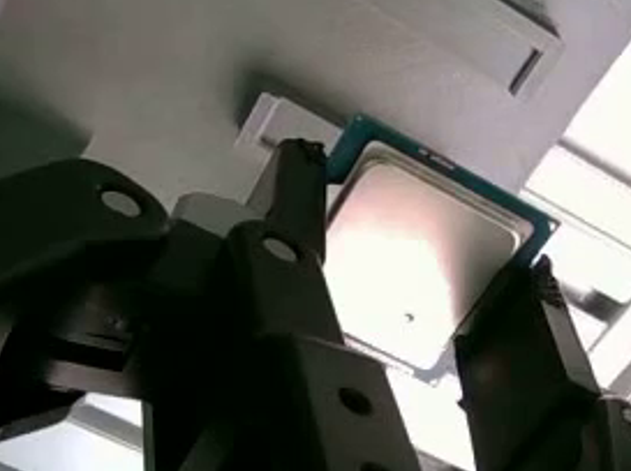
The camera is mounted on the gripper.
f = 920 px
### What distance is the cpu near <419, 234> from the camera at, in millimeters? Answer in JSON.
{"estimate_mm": 147}

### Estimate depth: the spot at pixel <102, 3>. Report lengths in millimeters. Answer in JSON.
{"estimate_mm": 235}

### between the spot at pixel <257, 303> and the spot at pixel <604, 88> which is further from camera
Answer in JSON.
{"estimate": "spot at pixel <604, 88>"}

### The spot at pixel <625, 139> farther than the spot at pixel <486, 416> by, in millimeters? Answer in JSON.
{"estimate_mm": 111}

